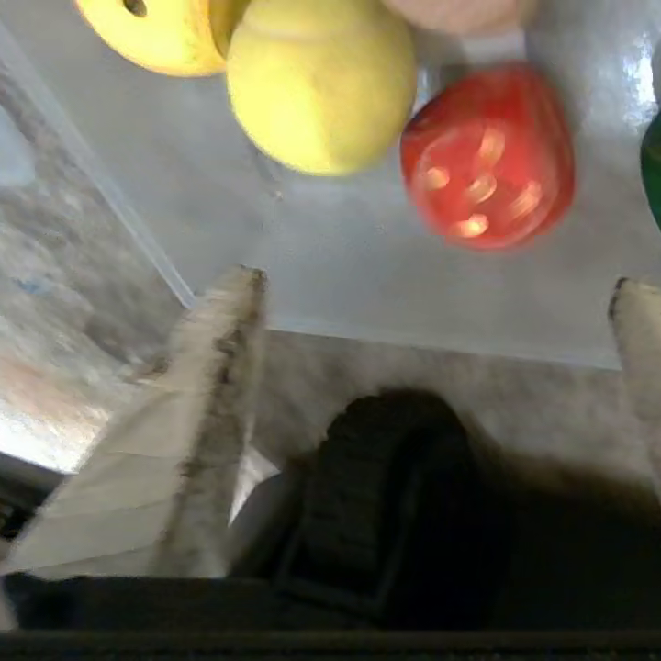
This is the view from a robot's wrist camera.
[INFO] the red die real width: 0.055 m
